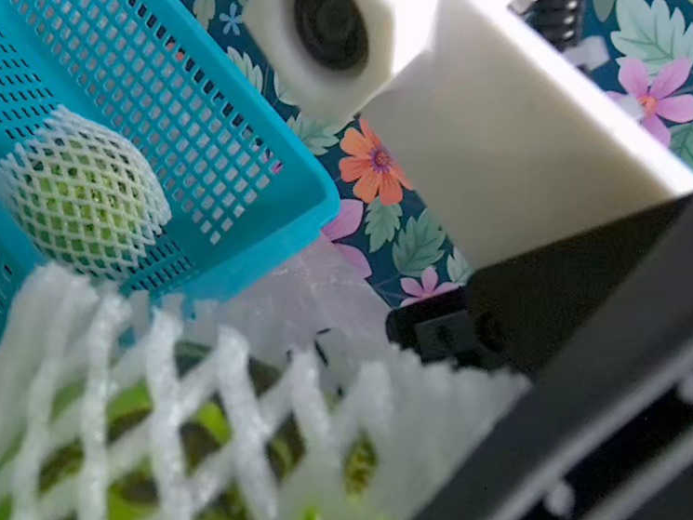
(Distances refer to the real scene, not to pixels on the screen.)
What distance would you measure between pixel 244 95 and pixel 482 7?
0.350m

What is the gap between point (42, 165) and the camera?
0.316m

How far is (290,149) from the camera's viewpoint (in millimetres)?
443

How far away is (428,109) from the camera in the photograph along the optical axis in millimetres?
127

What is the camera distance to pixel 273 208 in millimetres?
451

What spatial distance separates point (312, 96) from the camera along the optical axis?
130 millimetres

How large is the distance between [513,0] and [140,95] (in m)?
0.396

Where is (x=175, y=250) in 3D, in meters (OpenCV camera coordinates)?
(-0.132, -0.006, 0.458)

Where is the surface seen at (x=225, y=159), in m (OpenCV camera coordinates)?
(-0.092, -0.068, 0.458)

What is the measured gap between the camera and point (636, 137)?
0.381ft

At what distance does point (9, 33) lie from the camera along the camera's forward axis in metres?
0.474

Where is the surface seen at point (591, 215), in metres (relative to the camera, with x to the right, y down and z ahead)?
(0.040, -0.006, 0.120)

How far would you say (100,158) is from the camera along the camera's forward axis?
1.085 ft

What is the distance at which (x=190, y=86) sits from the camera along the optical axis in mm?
456
